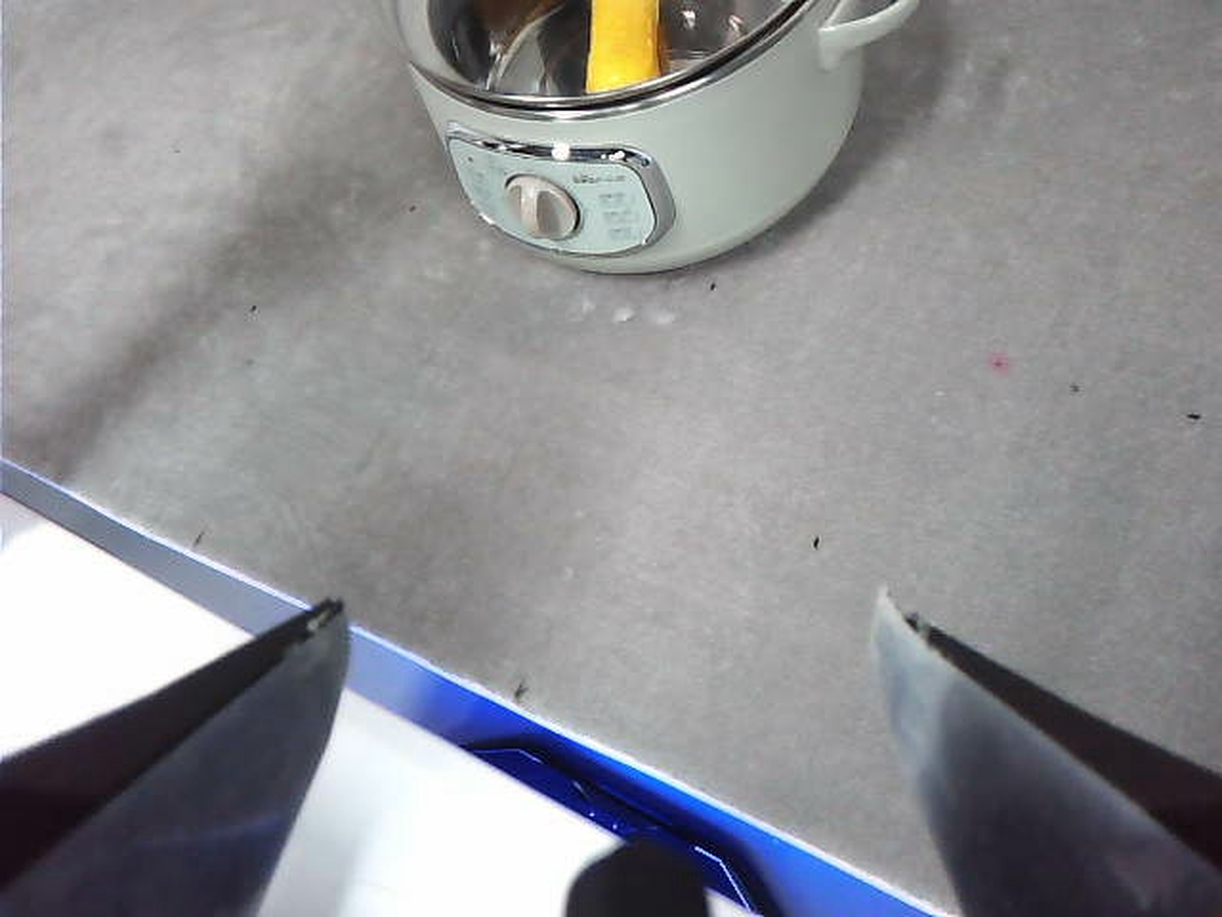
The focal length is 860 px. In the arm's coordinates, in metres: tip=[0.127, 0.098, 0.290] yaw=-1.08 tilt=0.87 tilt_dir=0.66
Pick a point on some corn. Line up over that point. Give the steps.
Corn: at (625, 42)
Where the gripper would land: (744, 804)
Gap right in the image ≈ -0.037 m
Gap up in the image ≈ 0.378 m
Image right, in the arm's axes = (cos(yaw), sin(yaw)) = (cos(-1.08), sin(-1.08)) = (0.471, -0.882)
Image up, in the arm's axes = (-sin(yaw), cos(yaw)) = (0.882, 0.471)
Move = gap right × image right + gap up × image up = -0.037 × (0.471, -0.882) + 0.378 × (0.882, 0.471) = (0.316, 0.211) m
New position = tip + move = (0.127, 0.098) + (0.316, 0.211) = (0.443, 0.309) m
Length of the move = √(0.316² + 0.211²) = 0.380 m
Lined up before moving (within 0.02 m)? 0.380 ≥ 0.02, so no
